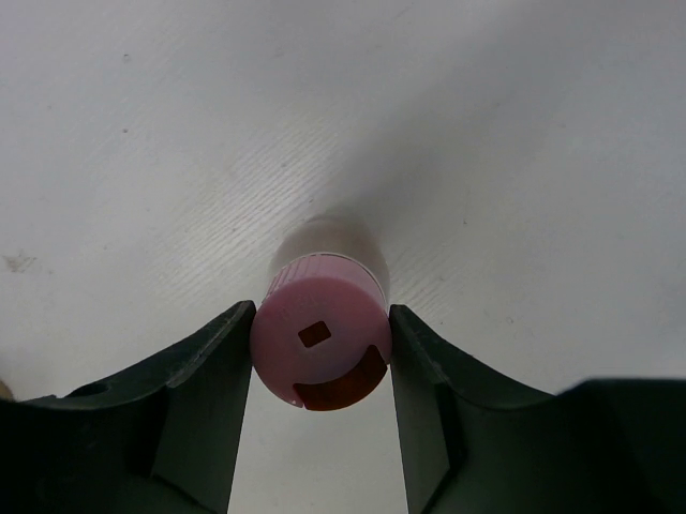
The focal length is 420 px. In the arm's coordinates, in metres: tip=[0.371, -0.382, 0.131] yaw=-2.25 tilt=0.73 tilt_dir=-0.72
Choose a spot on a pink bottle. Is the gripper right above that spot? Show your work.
Pink bottle: at (323, 347)
Where the gripper would land: (323, 311)
Error right in the picture ≈ -0.001 m
Error up in the picture ≈ -0.007 m
Picture right, in the arm's axes = (cos(yaw), sin(yaw)) = (cos(-2.25), sin(-2.25)) = (-0.628, -0.778)
Picture up, in the arm's axes = (-sin(yaw), cos(yaw)) = (0.778, -0.628)
Move = error right × picture right + error up × picture up = -0.001 × (-0.628, -0.778) + (-0.007) × (0.778, -0.628) = (-0.005, 0.005) m
Target = tip + move = (0.371, -0.382) + (-0.005, 0.005) = (0.366, -0.377) m
Distance to move = √((-0.005)² + 0.005²) = 0.007 m
Lined up (within 0.02 m)? 0.007 < 0.02, so yes
